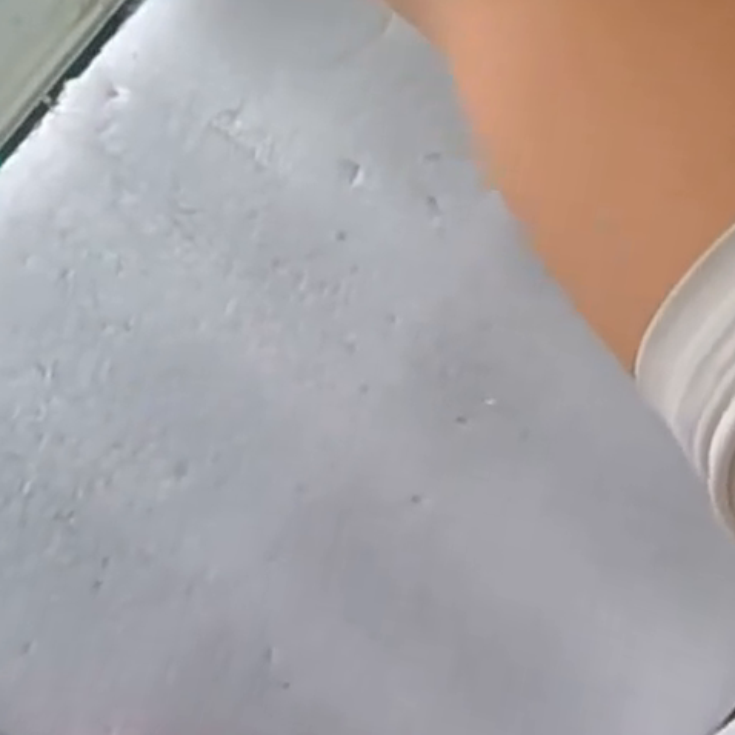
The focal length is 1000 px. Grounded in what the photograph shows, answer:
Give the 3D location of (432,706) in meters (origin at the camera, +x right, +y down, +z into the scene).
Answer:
(0.019, 0.098, 0.293)

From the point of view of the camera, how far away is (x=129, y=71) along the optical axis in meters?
0.320

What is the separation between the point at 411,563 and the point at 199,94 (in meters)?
0.161

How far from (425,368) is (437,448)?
0.080 feet

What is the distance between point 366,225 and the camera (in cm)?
31.1

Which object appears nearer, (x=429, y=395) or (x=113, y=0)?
(x=429, y=395)

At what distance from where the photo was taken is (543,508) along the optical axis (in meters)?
0.298

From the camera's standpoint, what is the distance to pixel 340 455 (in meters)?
0.300

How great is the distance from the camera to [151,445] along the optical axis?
30.2cm

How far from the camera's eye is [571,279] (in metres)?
0.200

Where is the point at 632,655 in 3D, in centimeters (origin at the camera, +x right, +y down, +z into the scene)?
(7.5, 8.2, 28.9)

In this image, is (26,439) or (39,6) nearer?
(26,439)

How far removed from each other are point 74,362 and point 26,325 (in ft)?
0.063

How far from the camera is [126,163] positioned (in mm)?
313

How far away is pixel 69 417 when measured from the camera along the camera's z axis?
0.304 metres

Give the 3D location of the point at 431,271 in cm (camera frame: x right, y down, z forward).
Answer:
(2.0, -3.0, 30.8)

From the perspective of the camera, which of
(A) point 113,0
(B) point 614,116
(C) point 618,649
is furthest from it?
(A) point 113,0

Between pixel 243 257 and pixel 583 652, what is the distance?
0.155 m

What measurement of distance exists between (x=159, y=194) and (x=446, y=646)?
6.42 inches

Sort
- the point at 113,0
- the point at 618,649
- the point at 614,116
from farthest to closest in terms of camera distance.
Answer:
the point at 113,0 > the point at 618,649 > the point at 614,116

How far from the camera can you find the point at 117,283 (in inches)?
12.11

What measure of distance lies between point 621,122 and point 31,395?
19.5cm

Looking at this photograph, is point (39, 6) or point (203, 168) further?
point (39, 6)
